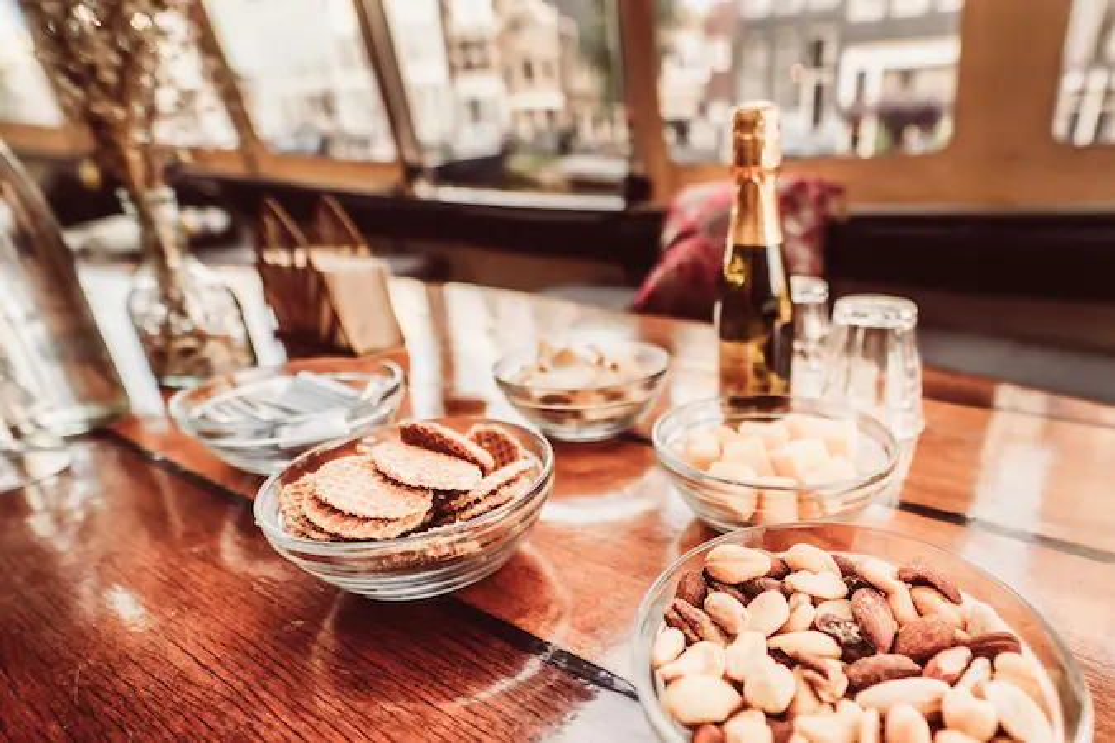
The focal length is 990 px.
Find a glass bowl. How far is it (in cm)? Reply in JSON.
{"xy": [418, 550], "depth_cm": 45.8}
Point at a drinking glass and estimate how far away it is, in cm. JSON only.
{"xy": [876, 360], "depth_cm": 64.6}
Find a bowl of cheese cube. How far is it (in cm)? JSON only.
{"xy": [773, 459], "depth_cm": 51.5}
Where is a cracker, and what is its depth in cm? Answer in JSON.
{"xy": [359, 524], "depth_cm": 46.6}
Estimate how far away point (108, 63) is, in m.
0.712
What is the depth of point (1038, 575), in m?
0.484
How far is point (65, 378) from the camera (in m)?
0.743
